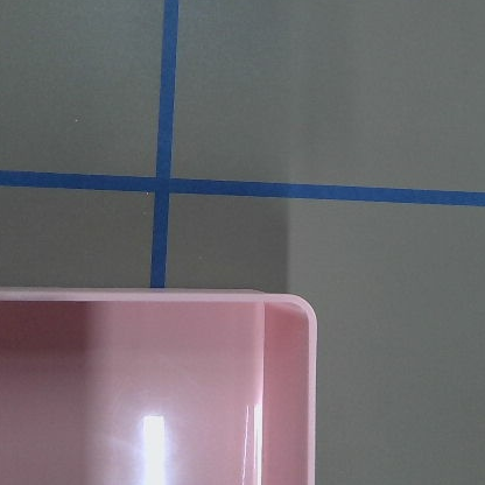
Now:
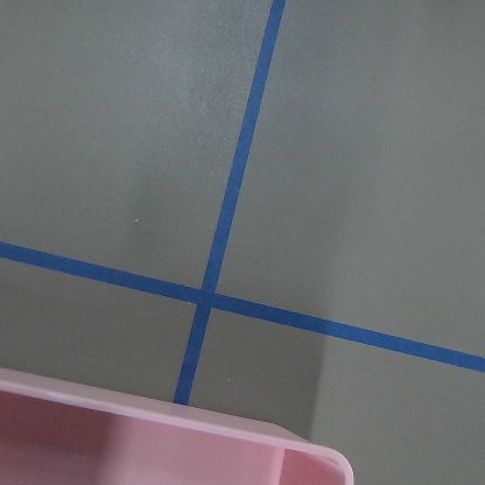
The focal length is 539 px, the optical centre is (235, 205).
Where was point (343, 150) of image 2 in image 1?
[275, 8]
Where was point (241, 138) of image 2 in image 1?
[167, 14]
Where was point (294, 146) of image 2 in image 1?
[223, 13]
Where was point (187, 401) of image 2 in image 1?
[163, 285]
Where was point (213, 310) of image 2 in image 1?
[172, 195]
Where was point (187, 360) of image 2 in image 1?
[156, 247]
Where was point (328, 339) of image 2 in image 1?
[290, 202]
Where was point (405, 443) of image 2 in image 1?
[378, 284]
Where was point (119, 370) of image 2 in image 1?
[92, 267]
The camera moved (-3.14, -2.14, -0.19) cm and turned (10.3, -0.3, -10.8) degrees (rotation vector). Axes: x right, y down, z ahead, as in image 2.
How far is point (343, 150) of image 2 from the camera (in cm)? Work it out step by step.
Same point in image 1: (275, 8)
Lens distortion: small
Without the rotation = (275, 8) rotated by (-10.3, 0.3, 10.8) degrees = (302, 122)
Shift in x = 302 - 343 = -41 px
Pixels from centre = 302 - 235 = 67 px
Depth = (focal length * move right - pixels from centre * move ahead) / shift = (539 * (-3.14) - 67 * (-0.19)) / (-41) = (-1692.46 - (-12.73)) / (-41) = -1679.73 / (-41) = 41.0 cm
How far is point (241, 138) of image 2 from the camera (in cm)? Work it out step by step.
Same point in image 1: (167, 14)
Lens distortion: small
Without the rotation = (167, 14) rotated by (-10.3, 0.3, 10.8) degrees = (199, 109)
Shift in x = 199 - 241 = -42 px
Pixels from centre = 199 - 235 = -36 px
Depth = (focal length * move right - pixels from centre * move ahead) / shift = (539 * (-3.14) - (-36) * (-0.19)) / (-42) = (-1692.46 - 6.84) / (-42) = -1699.3 / (-42) = 40.5 cm
